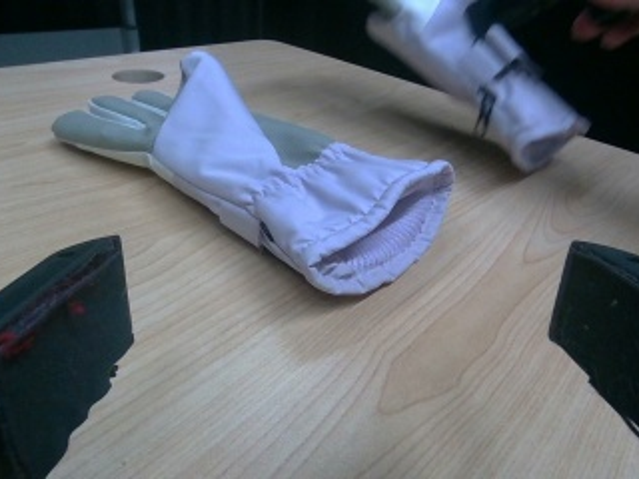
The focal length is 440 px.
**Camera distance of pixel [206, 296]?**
18.3 cm.

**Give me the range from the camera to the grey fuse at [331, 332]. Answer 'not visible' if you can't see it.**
not visible

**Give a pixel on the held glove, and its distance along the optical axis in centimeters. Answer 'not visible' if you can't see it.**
[484, 84], 30.4 cm

